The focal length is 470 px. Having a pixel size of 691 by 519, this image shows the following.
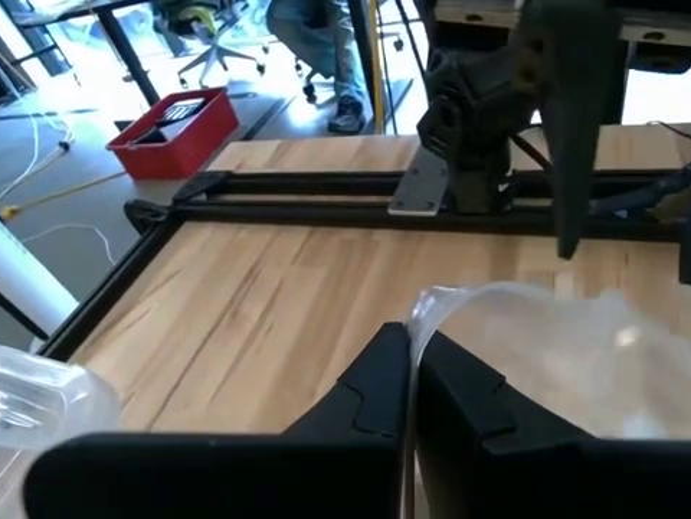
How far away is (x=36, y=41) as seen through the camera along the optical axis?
4.065 metres

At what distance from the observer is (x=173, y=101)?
8.721 ft

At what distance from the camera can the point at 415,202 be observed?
45.9 centimetres

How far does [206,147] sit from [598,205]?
225.9 centimetres

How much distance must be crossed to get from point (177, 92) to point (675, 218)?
9.039ft

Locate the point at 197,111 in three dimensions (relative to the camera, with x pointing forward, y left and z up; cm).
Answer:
(245.4, 77.5, 77.4)

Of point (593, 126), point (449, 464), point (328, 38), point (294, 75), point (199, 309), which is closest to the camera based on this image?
point (449, 464)

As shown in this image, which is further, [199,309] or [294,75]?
[294,75]

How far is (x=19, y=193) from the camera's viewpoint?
2.718 meters

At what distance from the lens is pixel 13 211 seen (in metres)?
2.547

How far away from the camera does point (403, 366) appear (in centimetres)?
7.9

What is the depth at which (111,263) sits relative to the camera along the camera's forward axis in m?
1.911

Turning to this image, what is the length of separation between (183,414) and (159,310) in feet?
0.465

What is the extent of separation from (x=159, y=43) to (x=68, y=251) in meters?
2.047

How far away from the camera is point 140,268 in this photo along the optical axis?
1.765 feet

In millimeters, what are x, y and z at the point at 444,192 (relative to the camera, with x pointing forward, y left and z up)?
(458, -97, 66)

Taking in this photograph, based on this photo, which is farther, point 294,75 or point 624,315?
point 294,75

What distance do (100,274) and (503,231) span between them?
183.2 centimetres

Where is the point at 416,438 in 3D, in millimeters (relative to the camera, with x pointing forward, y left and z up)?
(88, -14, -34)

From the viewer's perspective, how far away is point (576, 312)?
13.57 inches

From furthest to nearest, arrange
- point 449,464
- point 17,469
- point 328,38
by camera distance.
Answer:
point 328,38
point 17,469
point 449,464

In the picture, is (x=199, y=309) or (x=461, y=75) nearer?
(x=461, y=75)

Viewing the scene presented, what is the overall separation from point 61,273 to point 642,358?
2162 mm
